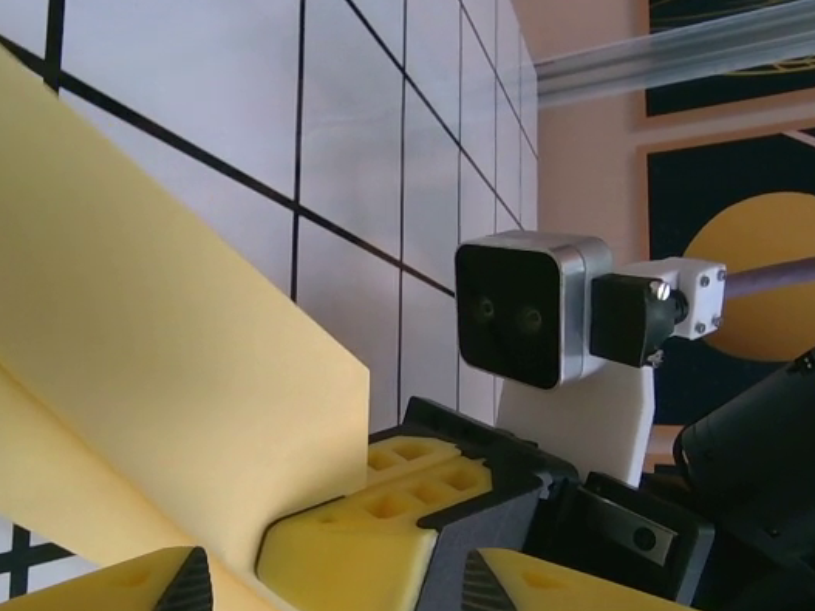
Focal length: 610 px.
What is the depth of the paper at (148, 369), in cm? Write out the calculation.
Physical span ≈ 6.8 cm
Edge pixels: (17, 520), (243, 260)
Apparent span = sqrt((243 - 17)^2 + (520 - 260)^2) = 344 px
Depth = focal length * physical span / apparent span = 610 * 6.8 / 344 = 12.1 cm
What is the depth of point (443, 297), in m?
0.364
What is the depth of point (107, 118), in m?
0.141
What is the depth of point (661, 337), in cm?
16.2
